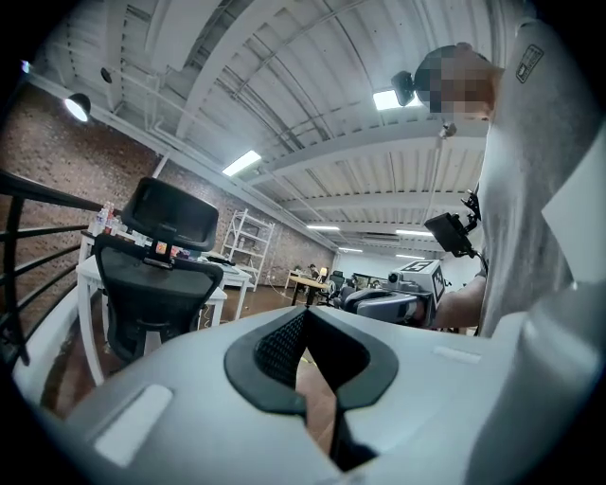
Operator: Which sits further from the lens, the spot at (277, 270) or the spot at (203, 324)?
Robot: The spot at (277, 270)
Operator: Which sits further from the lens, the spot at (399, 163) or the spot at (401, 242)?
Robot: The spot at (401, 242)
Operator: Which sits further from the lens, the spot at (255, 142) or the spot at (240, 261)?
Robot: The spot at (240, 261)
